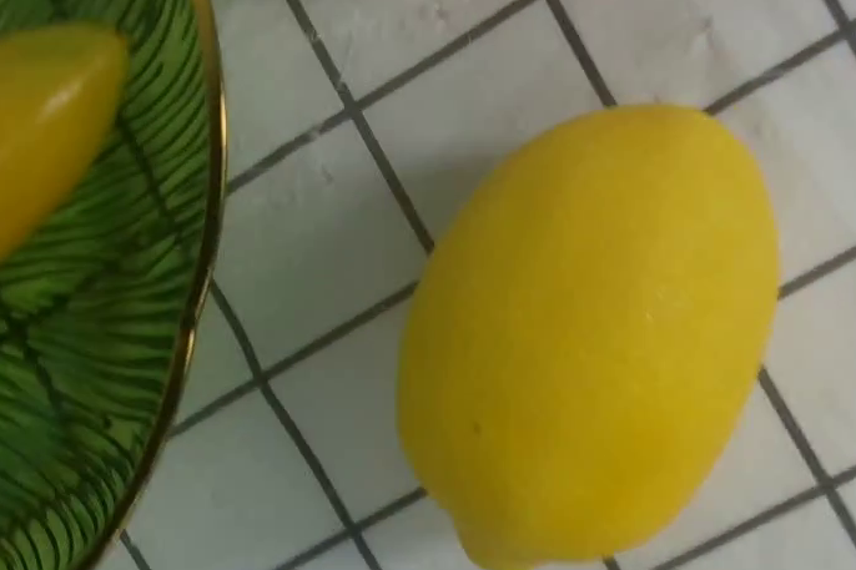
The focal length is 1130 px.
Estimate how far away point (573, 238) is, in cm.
18.5
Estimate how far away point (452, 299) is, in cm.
19.4
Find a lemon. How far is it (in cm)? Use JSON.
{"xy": [594, 296], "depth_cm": 18.2}
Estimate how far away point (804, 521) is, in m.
0.239
